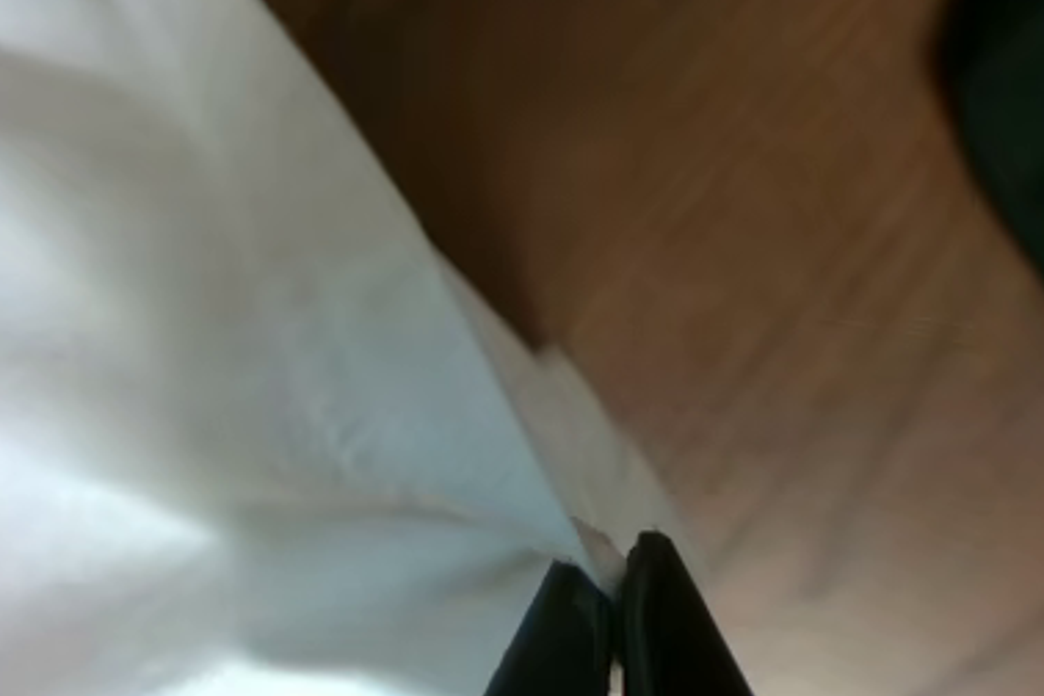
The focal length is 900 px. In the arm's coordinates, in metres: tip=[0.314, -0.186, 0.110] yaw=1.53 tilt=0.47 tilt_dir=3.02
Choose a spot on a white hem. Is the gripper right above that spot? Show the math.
White hem: at (539, 451)
Going straight down, the gripper lands at: (594, 444)
Offset right in the image ≈ -0.013 m
Offset up in the image ≈ -0.002 m
Image right, in the arm's axes = (cos(yaw), sin(yaw)) = (cos(1.53), sin(1.53)) = (0.041, 0.999)
Image up, in the arm's axes = (-sin(yaw), cos(yaw)) = (-0.999, 0.041)
Move = offset right × image right + offset up × image up = -0.013 × (0.041, 0.999) + (-0.002) × (-0.999, 0.041) = (0.001, -0.013) m
New position = tip + move = (0.314, -0.186) + (0.001, -0.013) = (0.315, -0.199) m
Distance to move = √(0.001² + (-0.013)²) = 0.013 m
Lined up (within 0.02 m)? 0.013 < 0.02, so yes
